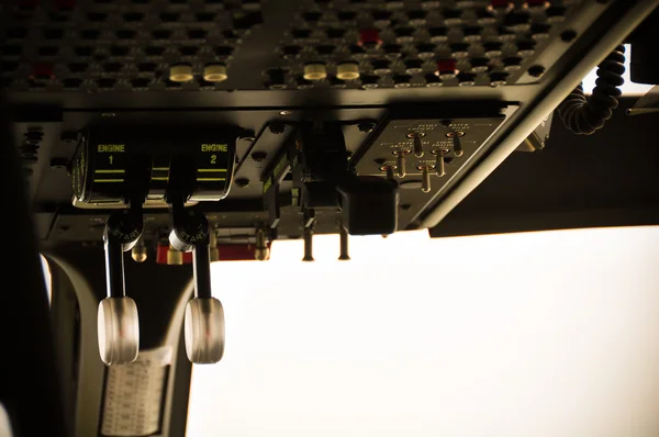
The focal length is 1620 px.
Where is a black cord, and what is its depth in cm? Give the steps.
Pixel: (600, 98)
Endpoints: (571, 130), (624, 46)
Span in pixels = sqrt((624 - 571)^2 + (130 - 46)^2) = 99 px
Actual span ≈ 8.8 cm
Depth = focal length * actual span / span in pixels = 1620 * 8.8 / 99 = 144.0 cm
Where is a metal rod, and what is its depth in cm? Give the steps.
Pixel: (114, 269)
Endpoints: (109, 238), (116, 297)
Span in pixels = sqrt((116 - 109)^2 + (297 - 238)^2) = 59 px
Actual span ≈ 4.6 cm
Depth = focal length * actual span / span in pixels = 1620 * 4.6 / 59 = 126.3 cm
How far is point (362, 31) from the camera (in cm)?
114.3
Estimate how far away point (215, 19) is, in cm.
111.7
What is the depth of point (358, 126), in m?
1.28
